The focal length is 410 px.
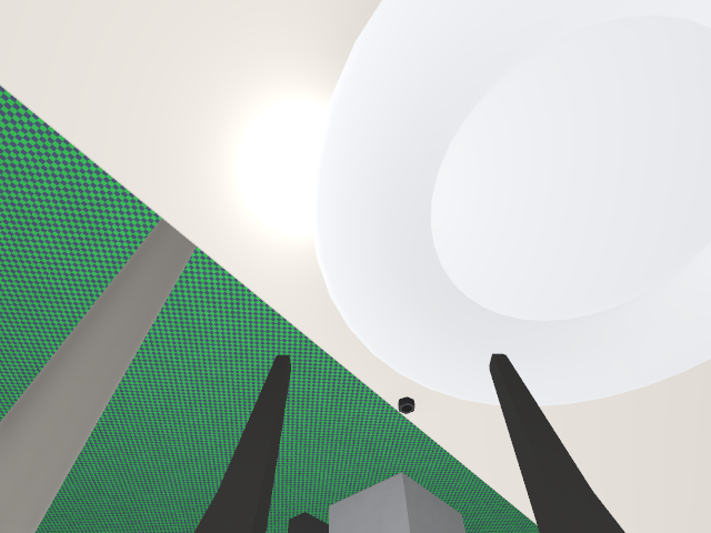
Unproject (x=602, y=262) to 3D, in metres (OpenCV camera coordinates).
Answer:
(0.122, -0.002, 0.202)

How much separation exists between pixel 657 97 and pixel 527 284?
94 millimetres

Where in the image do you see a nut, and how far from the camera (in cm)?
(406,405), 26.3 cm

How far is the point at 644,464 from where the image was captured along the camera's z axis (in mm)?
312

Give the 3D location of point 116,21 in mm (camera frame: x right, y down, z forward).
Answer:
(-84, -85, 143)

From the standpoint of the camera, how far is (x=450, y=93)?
0.152 metres

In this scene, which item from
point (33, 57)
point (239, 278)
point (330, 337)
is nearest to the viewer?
point (33, 57)

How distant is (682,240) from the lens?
0.645 feet

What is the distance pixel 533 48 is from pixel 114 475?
7.383 ft

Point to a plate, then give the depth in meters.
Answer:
(522, 193), 0.180 meters

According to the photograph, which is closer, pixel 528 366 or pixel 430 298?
pixel 430 298

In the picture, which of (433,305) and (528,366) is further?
(528,366)

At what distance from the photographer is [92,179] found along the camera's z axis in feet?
3.504

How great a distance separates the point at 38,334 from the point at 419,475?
1630 millimetres

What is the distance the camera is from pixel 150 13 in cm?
14.2

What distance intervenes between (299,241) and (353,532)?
2027mm

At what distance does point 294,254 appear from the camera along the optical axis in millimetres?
198

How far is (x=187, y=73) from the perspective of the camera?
0.153m

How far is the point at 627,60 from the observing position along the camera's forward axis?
0.498 feet
